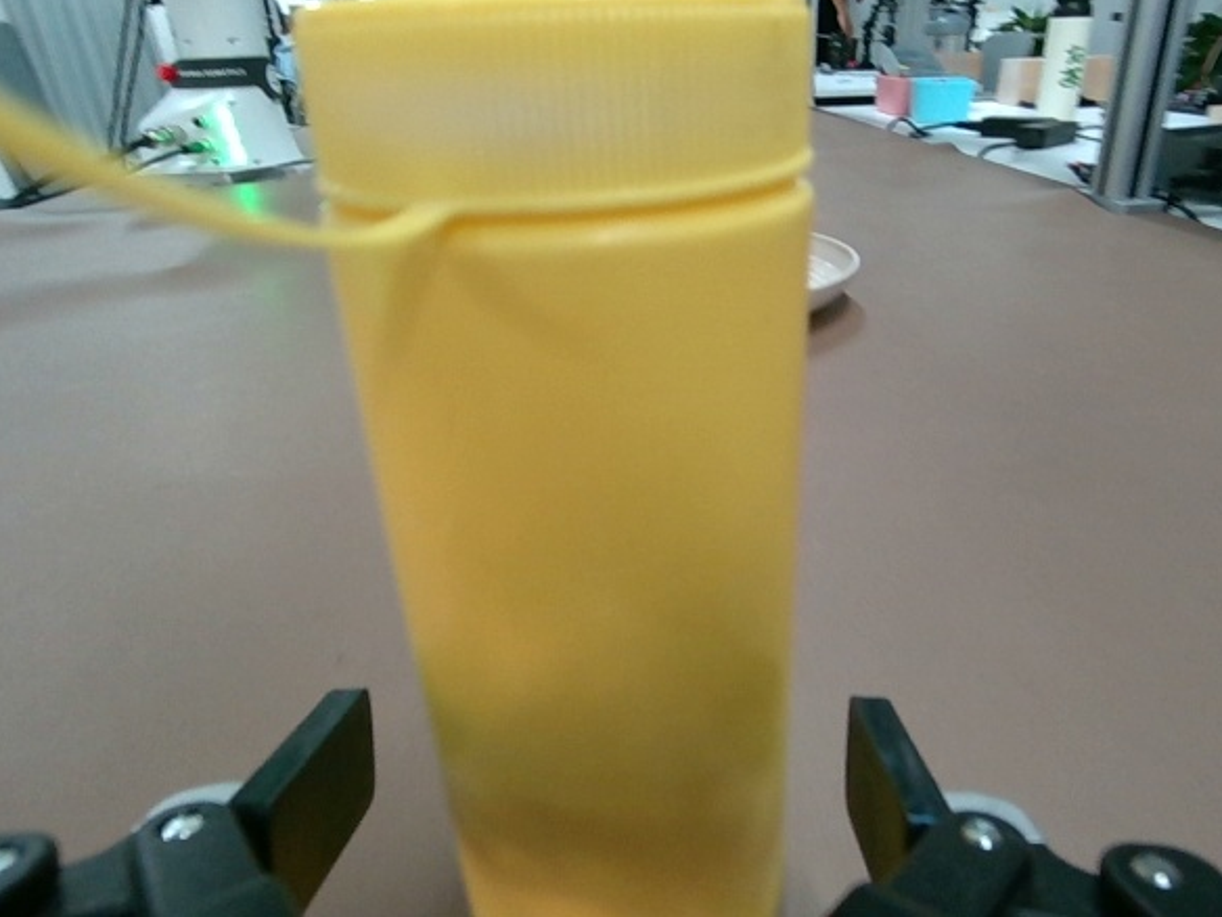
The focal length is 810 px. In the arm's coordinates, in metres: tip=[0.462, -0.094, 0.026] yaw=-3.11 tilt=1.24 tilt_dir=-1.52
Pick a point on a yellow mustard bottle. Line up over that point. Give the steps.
Yellow mustard bottle: at (578, 361)
Where the gripper would land: (629, 827)
Gap right in the picture ~ 0.006 m (measured in the arm's xy plane; from this camera angle, the point appears left of the landing spot)
Gap up in the picture ~ -0.049 m (measured in the arm's xy plane; from this camera angle, the point appears above the landing spot)
Picture right, in the arm's axes = (cos(yaw), sin(yaw)) = (cos(-3.11), sin(-3.11)) = (-1.000, -0.032)
Picture up, in the arm's axes = (-sin(yaw), cos(yaw)) = (0.032, -1.000)
Move = gap right * picture right + gap up * picture up = 0.006 * (-1.000, -0.032) + (-0.049) * (0.032, -1.000) = (-0.008, 0.049) m
New position = tip + move = (0.462, -0.094) + (-0.008, 0.049) = (0.454, -0.045) m
Distance to move = sqrt((-0.008)**2 + 0.049**2) = 0.050 m
Lined up before moving (within 0.02 m)? 0.050 >= 0.02, so no
